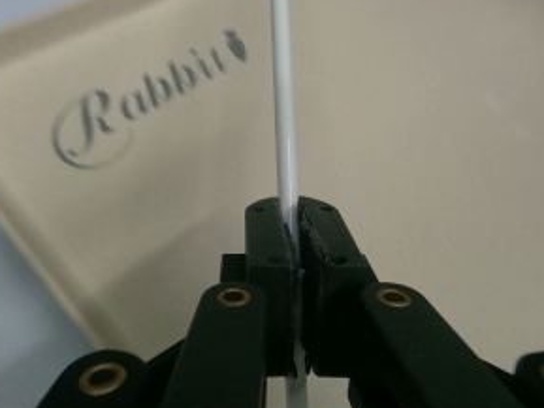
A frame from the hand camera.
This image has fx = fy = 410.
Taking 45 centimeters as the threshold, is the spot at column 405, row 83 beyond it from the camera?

no

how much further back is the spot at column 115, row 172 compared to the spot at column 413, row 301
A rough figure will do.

roughly 9 centimeters

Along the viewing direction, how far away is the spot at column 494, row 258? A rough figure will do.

roughly 18 centimeters

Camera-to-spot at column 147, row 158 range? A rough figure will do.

roughly 16 centimeters

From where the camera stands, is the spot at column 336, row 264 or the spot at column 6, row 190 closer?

the spot at column 336, row 264

